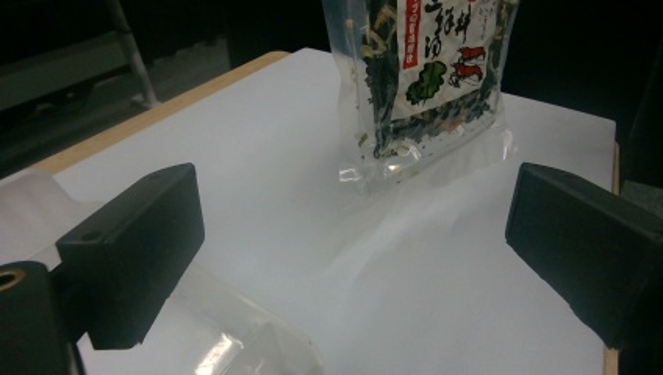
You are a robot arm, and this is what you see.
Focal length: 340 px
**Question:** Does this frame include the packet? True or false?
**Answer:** true

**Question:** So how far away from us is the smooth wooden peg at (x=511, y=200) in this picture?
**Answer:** There isn't a smooth wooden peg in this view.

